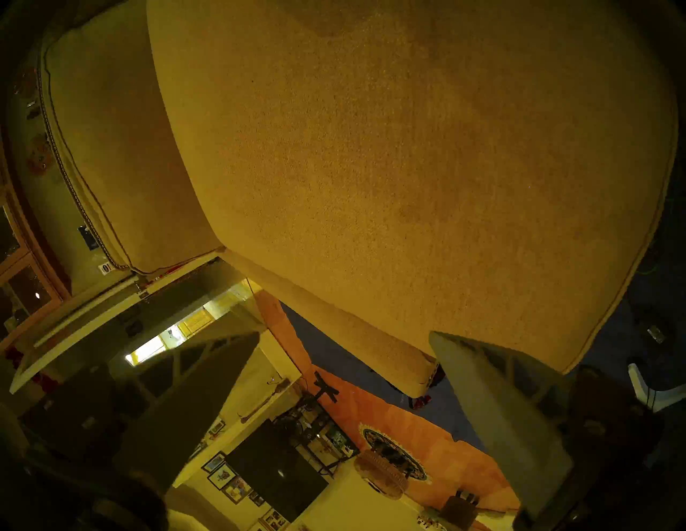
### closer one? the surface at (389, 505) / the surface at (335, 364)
the surface at (335, 364)

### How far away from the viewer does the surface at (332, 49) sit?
0.17 meters

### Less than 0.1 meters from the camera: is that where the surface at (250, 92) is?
nope

